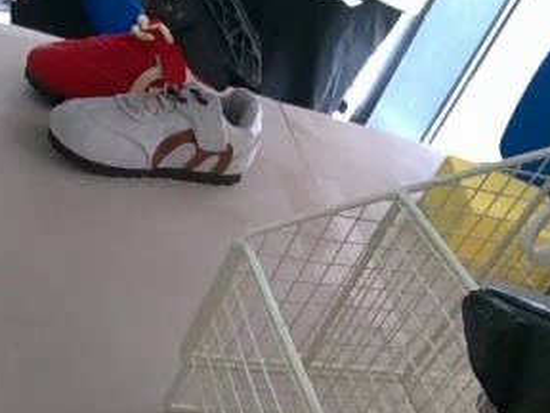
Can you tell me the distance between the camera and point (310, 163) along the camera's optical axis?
2.178 ft

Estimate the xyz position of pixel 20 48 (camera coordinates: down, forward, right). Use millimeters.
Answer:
(-139, 634, -222)

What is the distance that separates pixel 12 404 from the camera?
0.327 meters

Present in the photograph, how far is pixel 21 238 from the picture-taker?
1.401 feet

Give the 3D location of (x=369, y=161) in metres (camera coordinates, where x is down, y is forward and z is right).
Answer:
(-0.041, 0.724, 0.085)

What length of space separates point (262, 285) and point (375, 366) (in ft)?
0.557

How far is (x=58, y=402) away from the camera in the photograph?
340mm

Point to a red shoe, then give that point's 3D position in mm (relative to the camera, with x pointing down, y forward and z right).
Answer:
(104, 64), at (-110, 570, -132)

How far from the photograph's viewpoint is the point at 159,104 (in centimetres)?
53.7

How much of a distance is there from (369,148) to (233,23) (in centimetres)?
27.9

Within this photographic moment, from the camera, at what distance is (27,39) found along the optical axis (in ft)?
2.152

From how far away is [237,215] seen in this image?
21.36 inches

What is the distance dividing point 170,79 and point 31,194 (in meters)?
0.156

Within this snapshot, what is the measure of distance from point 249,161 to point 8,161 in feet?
0.586

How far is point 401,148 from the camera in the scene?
789 mm
